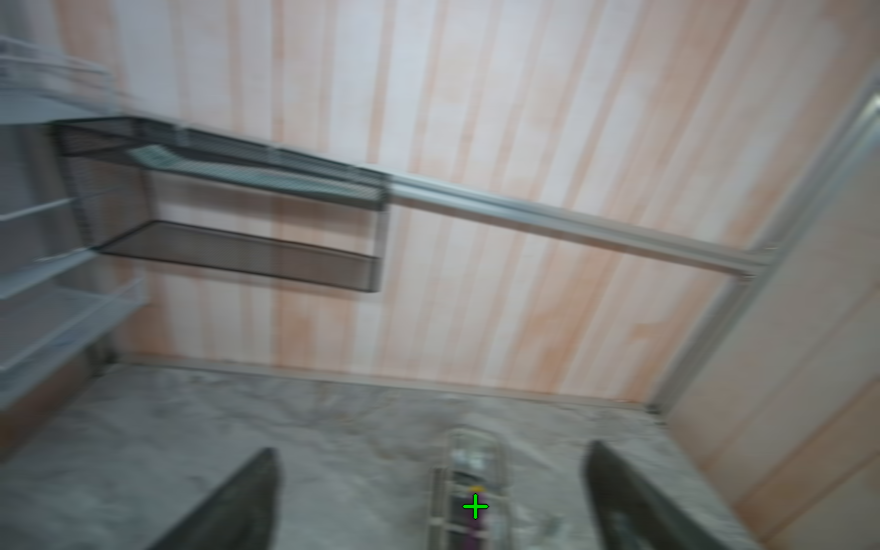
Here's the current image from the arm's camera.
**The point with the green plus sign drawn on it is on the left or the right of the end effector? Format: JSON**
{"estimate": "right"}

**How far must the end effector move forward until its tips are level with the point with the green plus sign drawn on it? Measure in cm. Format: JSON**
{"estimate_cm": 10.5}

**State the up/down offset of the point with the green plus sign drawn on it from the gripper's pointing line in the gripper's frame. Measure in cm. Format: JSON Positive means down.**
{"down_cm": 21.7}

